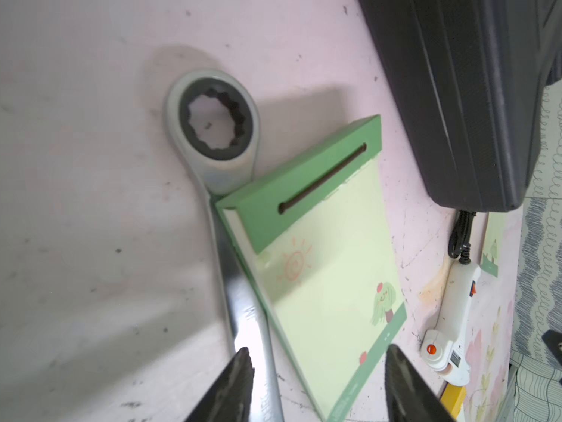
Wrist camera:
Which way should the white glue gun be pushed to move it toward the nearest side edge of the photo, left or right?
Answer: Right
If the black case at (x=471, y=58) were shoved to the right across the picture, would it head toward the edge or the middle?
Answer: The edge
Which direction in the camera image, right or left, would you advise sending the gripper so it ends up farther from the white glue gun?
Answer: Left
